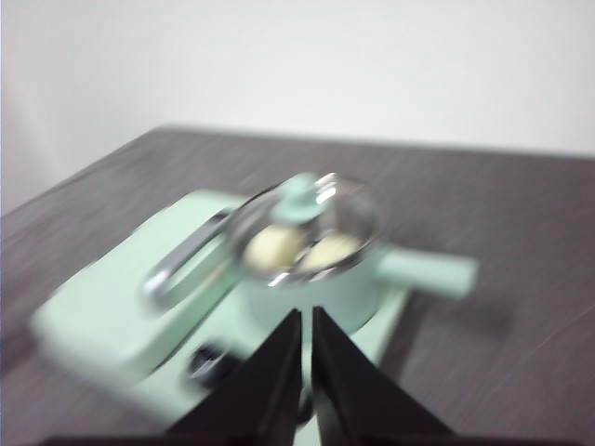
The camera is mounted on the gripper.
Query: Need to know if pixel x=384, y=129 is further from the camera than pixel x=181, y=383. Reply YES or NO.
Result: YES.
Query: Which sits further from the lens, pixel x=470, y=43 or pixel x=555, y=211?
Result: Pixel x=470, y=43.
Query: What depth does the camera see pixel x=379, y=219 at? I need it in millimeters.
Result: 391 mm.
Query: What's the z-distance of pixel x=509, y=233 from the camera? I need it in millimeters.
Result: 565 mm.
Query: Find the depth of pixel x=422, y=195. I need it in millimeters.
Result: 673 mm.
